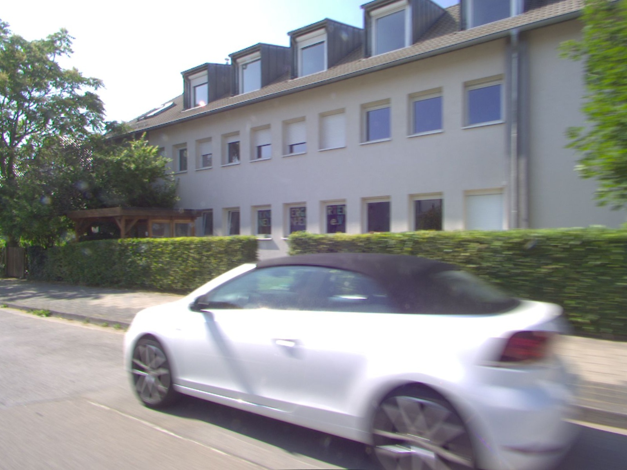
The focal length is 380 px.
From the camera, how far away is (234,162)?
56.8 feet

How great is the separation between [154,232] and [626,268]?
13.4 metres

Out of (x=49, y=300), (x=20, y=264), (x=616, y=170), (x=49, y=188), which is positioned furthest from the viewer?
(x=20, y=264)

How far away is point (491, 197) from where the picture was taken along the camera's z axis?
1087cm

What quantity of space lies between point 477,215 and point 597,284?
239 inches

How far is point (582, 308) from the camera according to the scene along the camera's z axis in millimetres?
5354

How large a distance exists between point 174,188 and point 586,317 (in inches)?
651

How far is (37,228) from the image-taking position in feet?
44.6

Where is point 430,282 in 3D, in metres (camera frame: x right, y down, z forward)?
(0.75, 0.29, 2.46)

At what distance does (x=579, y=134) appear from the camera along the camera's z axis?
6.72 metres

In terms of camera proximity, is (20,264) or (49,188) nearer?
(49,188)

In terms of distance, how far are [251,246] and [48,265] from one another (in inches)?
403

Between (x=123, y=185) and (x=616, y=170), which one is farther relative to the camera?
(x=123, y=185)

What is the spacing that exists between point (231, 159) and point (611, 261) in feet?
48.2

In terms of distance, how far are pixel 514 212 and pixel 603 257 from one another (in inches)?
202

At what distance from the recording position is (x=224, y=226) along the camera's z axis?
54.4 ft

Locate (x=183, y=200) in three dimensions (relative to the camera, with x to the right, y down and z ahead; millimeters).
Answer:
(-5991, -1528, 17846)

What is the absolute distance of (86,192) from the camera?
15.4 m

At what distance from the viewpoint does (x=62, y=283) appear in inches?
552

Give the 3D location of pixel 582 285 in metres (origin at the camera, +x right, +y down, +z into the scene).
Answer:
(3.77, 0.68, 5.31)

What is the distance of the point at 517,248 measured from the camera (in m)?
5.76

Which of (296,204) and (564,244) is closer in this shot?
(564,244)

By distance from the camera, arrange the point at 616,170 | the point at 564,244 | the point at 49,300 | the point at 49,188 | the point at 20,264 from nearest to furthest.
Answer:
the point at 564,244, the point at 616,170, the point at 49,300, the point at 49,188, the point at 20,264
